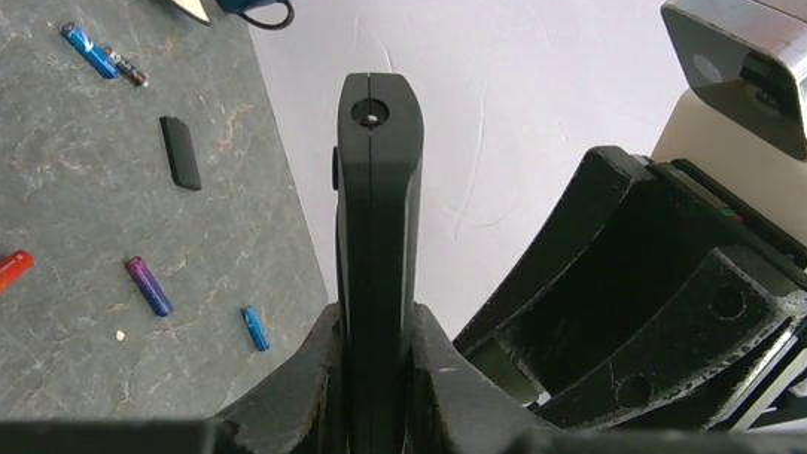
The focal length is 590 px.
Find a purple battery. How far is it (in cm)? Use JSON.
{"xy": [139, 273], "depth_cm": 36.2}
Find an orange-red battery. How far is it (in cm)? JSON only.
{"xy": [0, 274], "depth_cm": 25.3}
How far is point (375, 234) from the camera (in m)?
0.09
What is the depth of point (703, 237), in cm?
15.7
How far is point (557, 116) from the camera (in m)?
0.79
